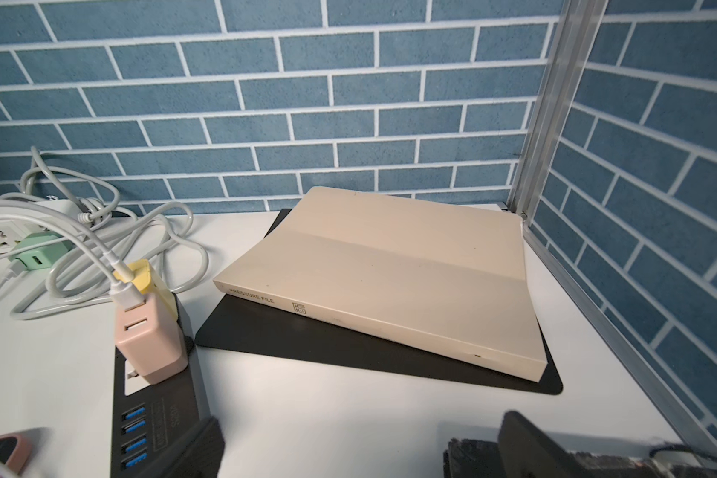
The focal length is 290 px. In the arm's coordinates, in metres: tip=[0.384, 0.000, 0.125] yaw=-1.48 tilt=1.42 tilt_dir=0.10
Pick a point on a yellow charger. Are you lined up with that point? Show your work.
Yellow charger: pixel (143, 276)
Spot straight below the gripper: below the image
Gap right in the image: about -0.159 m
Gap up in the image: about 0.120 m
Image right, in the arm's axes = (cos(yaw), sin(yaw)) = (cos(-1.48), sin(-1.48)) = (0.091, -0.996)
Image up, in the arm's axes = (-sin(yaw), cos(yaw)) = (0.996, 0.091)
Move = gap right * image right + gap up * image up = -0.159 * (0.091, -0.996) + 0.120 * (0.996, 0.091) = (0.105, 0.169) m
New position = tip + move = (0.384, 0.000) + (0.105, 0.169) = (0.489, 0.169) m
Distance to move = sqrt(0.105^2 + 0.169^2) = 0.199 m
Lined up (within 0.02 m)? 0.199 >= 0.02, so no
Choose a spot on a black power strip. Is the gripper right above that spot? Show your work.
Black power strip: pixel (156, 421)
Spot straight below the gripper: below the image
Gap right in the image: about -0.125 m
Gap up in the image: about 0.041 m
Image right, in the arm's axes = (cos(yaw), sin(yaw)) = (cos(-1.48), sin(-1.48)) = (0.091, -0.996)
Image up, in the arm's axes = (-sin(yaw), cos(yaw)) = (0.996, 0.091)
Move = gap right * image right + gap up * image up = -0.125 * (0.091, -0.996) + 0.041 * (0.996, 0.091) = (0.029, 0.128) m
New position = tip + move = (0.384, 0.000) + (0.029, 0.128) = (0.413, 0.128) m
Distance to move = sqrt(0.029^2 + 0.128^2) = 0.131 m
Lined up (within 0.02 m)? 0.131 >= 0.02, so no
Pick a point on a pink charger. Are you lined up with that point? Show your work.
Pink charger: pixel (148, 342)
Spot straight below the gripper: below the image
Gap right in the image: about -0.132 m
Gap up in the image: about 0.070 m
Image right, in the arm's axes = (cos(yaw), sin(yaw)) = (cos(-1.48), sin(-1.48)) = (0.091, -0.996)
Image up, in the arm's axes = (-sin(yaw), cos(yaw)) = (0.996, 0.091)
Move = gap right * image right + gap up * image up = -0.132 * (0.091, -0.996) + 0.070 * (0.996, 0.091) = (0.058, 0.138) m
New position = tip + move = (0.384, 0.000) + (0.058, 0.138) = (0.442, 0.138) m
Distance to move = sqrt(0.058^2 + 0.138^2) = 0.150 m
Lined up (within 0.02 m)? 0.150 >= 0.02, so no
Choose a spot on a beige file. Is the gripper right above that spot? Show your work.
Beige file: pixel (382, 269)
Spot straight below the gripper: below the image
Gap right in the image: about 0.029 m
Gap up in the image: about 0.195 m
Image right, in the arm's axes = (cos(yaw), sin(yaw)) = (cos(-1.48), sin(-1.48)) = (0.091, -0.996)
Image up, in the arm's axes = (-sin(yaw), cos(yaw)) = (0.996, 0.091)
Move = gap right * image right + gap up * image up = 0.029 * (0.091, -0.996) + 0.195 * (0.996, 0.091) = (0.197, -0.011) m
New position = tip + move = (0.384, 0.000) + (0.197, -0.011) = (0.581, -0.011) m
Distance to move = sqrt(0.197^2 + (-0.011)^2) = 0.197 m
Lined up (within 0.02 m)? 0.197 >= 0.02, so no
